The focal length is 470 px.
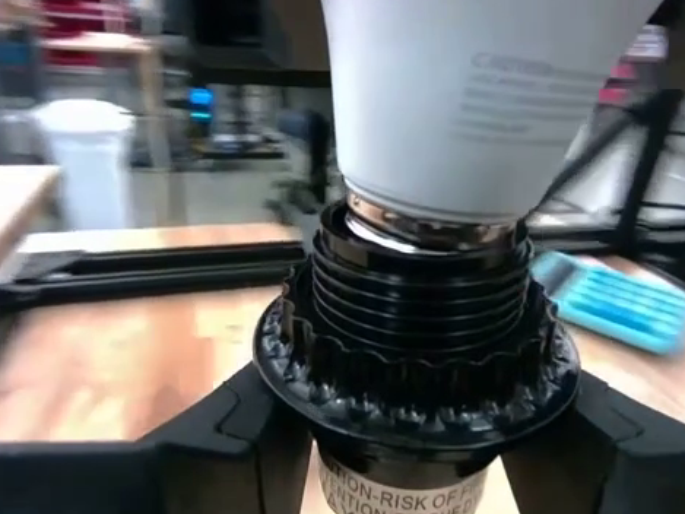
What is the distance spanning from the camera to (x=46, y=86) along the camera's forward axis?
2.370 metres

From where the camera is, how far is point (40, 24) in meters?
2.143

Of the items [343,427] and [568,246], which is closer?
[343,427]

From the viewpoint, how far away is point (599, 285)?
1.693ft

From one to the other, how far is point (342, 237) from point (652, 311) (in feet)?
1.683

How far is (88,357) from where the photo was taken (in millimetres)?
397

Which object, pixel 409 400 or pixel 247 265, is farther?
pixel 247 265

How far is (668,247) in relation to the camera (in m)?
0.680

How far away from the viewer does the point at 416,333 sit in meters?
0.064

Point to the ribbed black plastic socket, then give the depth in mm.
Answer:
(419, 324), 64 mm

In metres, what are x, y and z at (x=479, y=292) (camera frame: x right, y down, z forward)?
(0.019, 0.005, 0.064)

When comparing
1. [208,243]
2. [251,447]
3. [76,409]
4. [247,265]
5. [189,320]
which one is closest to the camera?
[251,447]

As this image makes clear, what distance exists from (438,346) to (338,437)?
18 millimetres

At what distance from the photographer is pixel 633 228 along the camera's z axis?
640 mm

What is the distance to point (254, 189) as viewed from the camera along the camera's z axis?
3.273 meters

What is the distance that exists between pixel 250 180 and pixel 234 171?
237 mm

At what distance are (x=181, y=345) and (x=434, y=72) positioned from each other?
0.411m

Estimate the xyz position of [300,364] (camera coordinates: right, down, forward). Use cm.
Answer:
(-0.6, 1.6, 7.1)
